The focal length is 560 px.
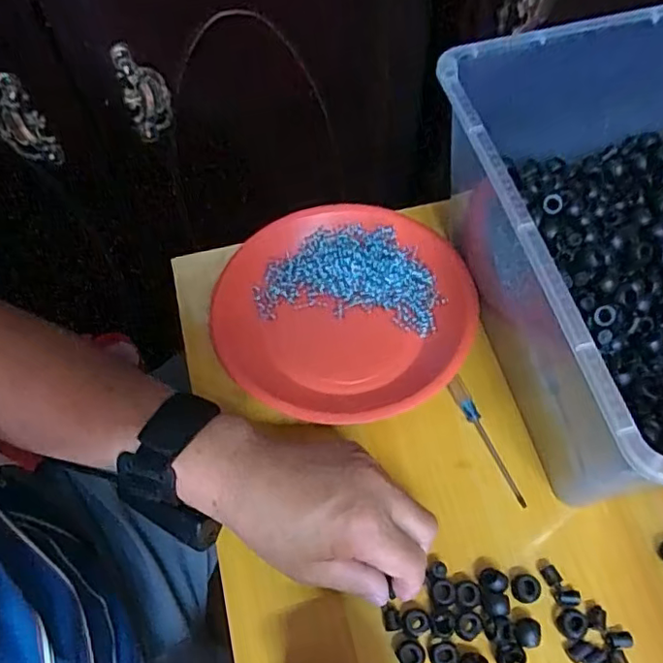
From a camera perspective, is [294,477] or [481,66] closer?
[294,477]

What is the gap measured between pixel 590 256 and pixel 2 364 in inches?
14.87

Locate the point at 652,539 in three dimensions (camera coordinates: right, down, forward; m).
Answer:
(0.212, 0.139, 0.352)

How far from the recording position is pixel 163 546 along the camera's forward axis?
1.461ft

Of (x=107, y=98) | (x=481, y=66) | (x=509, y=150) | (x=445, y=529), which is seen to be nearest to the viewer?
(x=445, y=529)

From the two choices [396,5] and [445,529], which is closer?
[445,529]

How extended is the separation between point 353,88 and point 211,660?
567mm

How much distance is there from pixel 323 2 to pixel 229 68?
10.1cm

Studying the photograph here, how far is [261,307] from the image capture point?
463 millimetres

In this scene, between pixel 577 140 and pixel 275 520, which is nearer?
pixel 275 520

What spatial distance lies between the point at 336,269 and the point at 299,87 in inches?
9.34

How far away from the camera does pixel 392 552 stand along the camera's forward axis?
0.293 meters

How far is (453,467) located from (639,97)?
0.299m

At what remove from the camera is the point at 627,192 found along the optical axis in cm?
45.9

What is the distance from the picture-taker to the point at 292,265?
1.563ft

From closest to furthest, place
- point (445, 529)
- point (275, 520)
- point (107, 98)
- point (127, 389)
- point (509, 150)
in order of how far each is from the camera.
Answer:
point (275, 520)
point (127, 389)
point (445, 529)
point (509, 150)
point (107, 98)

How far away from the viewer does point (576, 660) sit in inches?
12.18

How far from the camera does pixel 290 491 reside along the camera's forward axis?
30.1 centimetres

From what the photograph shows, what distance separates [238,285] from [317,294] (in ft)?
0.208

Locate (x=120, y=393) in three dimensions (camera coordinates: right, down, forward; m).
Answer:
(-0.121, 0.038, 0.321)

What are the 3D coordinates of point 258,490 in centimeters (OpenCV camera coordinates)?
(-4.1, 9.1, 30.2)

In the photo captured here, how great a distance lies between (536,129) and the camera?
17.89 inches

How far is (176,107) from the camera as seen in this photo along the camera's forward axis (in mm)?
591
